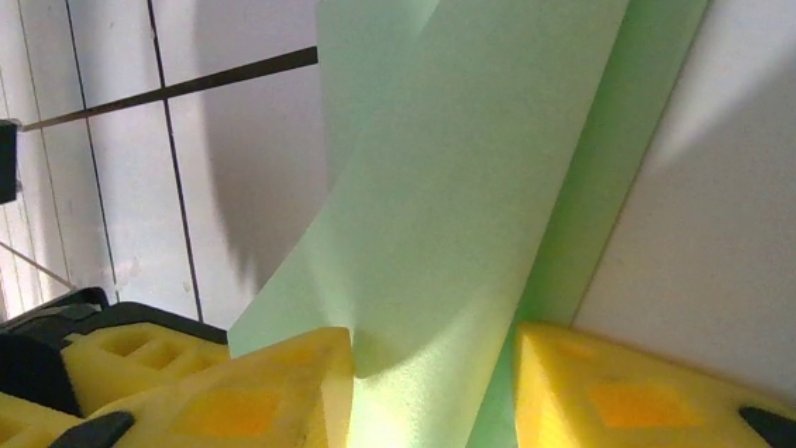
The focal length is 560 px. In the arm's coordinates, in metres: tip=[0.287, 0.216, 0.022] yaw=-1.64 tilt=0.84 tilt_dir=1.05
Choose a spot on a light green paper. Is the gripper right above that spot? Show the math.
Light green paper: at (416, 252)
Going straight down, the gripper lands at: (430, 355)
Error right in the picture ~ 0.001 m
Error up in the picture ~ 0.018 m
Picture right, in the arm's axes = (cos(yaw), sin(yaw)) = (cos(-1.64), sin(-1.64)) = (-0.069, -0.998)
Picture up, in the arm's axes = (-sin(yaw), cos(yaw)) = (0.998, -0.069)
Move = error right * picture right + error up * picture up = 0.001 * (-0.069, -0.998) + 0.018 * (0.998, -0.069) = (0.018, -0.002) m
New position = tip + move = (0.287, 0.216) + (0.018, -0.002) = (0.305, 0.214) m
Length of the move = sqrt(0.018**2 + (-0.002)**2) = 0.018 m
Lined up (within 0.02 m)? 0.018 < 0.02, so yes
